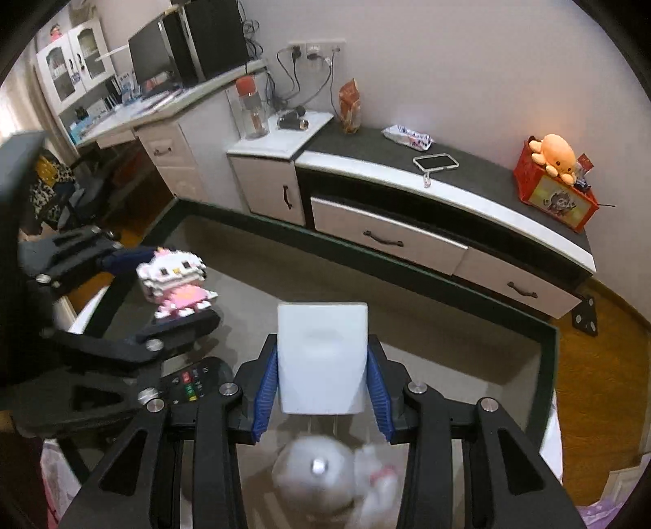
1. what depth is the surface at x=328, y=479 at
0.082 m
2. Find the real distance, not the image one, between the white rectangular box seen at x=321, y=358 and the surface at x=232, y=250.
0.119 m
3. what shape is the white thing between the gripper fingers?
rectangular with rounded corners
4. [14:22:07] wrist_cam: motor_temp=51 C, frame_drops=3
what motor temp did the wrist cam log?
51 C
5. How much farther off is the low cabinet seen at x=448, y=191 than the white rectangular box seen at x=321, y=358?
0.565 m
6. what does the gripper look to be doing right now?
holding a white block-like object
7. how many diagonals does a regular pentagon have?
A regular pentagon has five diagonals.
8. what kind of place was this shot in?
a room in a home
